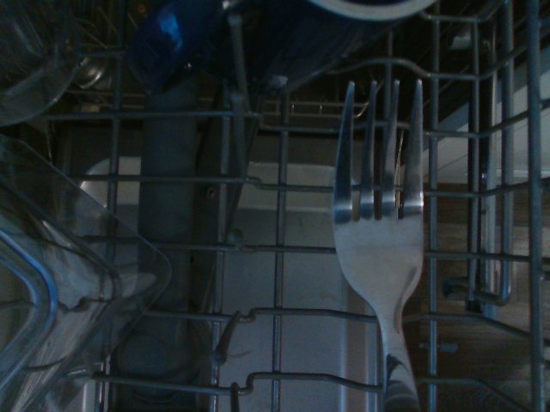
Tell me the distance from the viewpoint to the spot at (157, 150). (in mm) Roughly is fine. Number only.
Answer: 236
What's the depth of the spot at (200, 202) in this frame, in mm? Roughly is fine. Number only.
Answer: 246
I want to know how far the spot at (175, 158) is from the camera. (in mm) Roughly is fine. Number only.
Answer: 235
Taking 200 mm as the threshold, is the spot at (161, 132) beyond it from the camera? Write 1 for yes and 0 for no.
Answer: 1
